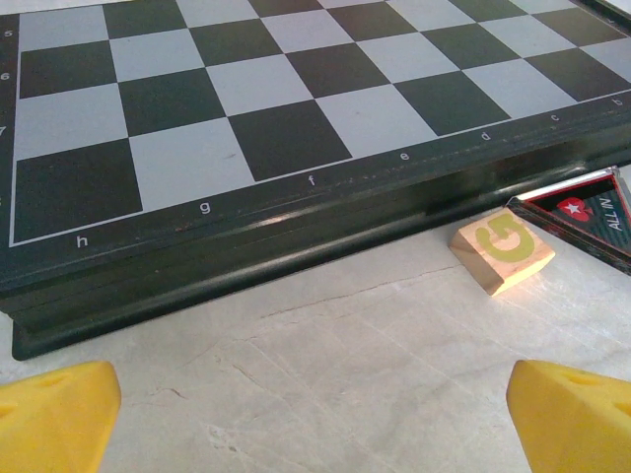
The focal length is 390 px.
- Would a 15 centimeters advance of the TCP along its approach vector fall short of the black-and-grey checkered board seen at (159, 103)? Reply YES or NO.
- NO.
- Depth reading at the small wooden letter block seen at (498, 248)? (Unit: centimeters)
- 16.2 centimeters.
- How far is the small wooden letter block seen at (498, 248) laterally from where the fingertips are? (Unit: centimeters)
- Right 7.9 centimeters.
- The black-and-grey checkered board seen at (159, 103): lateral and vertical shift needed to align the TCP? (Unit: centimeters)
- Left 6.5 centimeters; up 5.2 centimeters.
